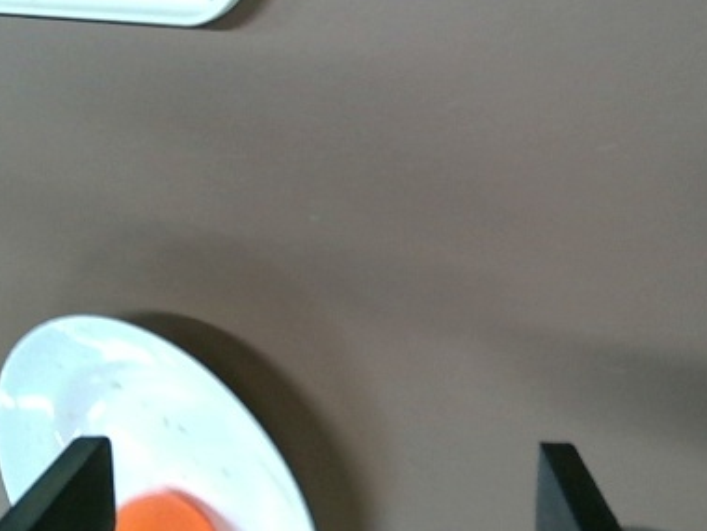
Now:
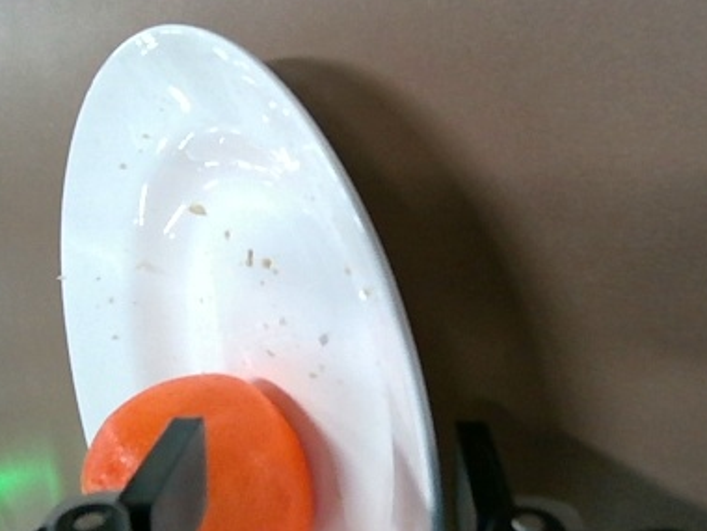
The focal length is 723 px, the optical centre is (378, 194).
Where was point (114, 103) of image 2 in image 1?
[59, 337]
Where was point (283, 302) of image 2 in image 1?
[194, 450]
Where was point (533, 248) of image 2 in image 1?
[351, 444]
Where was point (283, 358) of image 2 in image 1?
[194, 478]
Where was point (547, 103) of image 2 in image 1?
[357, 387]
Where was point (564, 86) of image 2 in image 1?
[365, 383]
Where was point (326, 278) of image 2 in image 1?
[229, 444]
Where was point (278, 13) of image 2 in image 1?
[183, 291]
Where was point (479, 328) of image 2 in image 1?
[323, 473]
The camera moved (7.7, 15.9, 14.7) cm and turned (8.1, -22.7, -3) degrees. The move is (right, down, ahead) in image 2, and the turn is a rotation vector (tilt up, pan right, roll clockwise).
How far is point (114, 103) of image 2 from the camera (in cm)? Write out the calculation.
Match in image 1: (59, 337)
Lens distortion: small
Corrected for the turn = (59, 337) rotated by (-8.1, 22.7, 3) degrees = (350, 421)
Disparity in y = 421 − 103 = 318 px
Pixels from centre = 421 − 194 = 227 px
Depth = (focal length × move down − pixels from centre × move ahead) ÷ disparity = (723 × 15.9 − 227 × 14.7) ÷ 318 = (11495.7 − 3336.9) ÷ 318 = 8158.8 ÷ 318 = 25.7 cm
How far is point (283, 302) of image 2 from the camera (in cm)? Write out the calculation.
Match in image 1: (194, 450)
Lens distortion: small
Corrected for the turn = (194, 450) rotated by (-8.1, 22.7, 3) degrees = (467, 562)
Disparity in y = 562 − 302 = 260 px
Pixels from centre = 562 − 194 = 368 px
Depth = (focal length × move down − pixels from centre × move ahead) ÷ disparity = (723 × 15.9 − 368 × 14.7) ÷ 260 = (11495.7 − 5409.6) ÷ 260 = 6086.1 ÷ 260 = 23.4 cm
